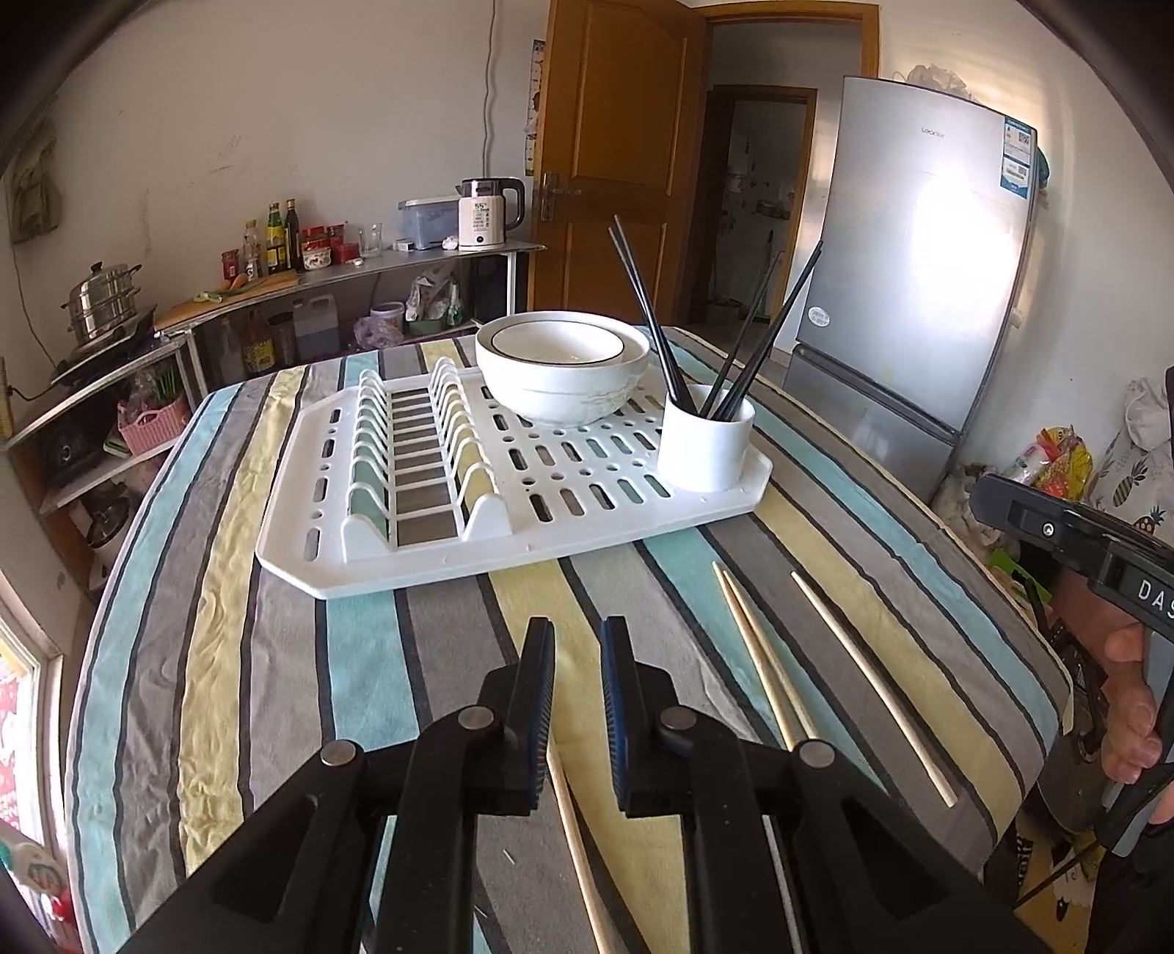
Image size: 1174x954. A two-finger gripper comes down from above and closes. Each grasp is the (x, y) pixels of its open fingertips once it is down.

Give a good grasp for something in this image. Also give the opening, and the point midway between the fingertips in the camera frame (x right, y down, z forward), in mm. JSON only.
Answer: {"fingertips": [[449, 528], [530, 526]], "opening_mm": 50, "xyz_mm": [-57, 9, 275]}

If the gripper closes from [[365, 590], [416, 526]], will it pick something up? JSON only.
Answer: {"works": false, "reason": "misses"}

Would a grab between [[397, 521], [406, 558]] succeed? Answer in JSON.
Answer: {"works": false, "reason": "misses"}

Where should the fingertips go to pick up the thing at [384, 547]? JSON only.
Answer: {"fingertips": [[317, 555], [413, 540]]}

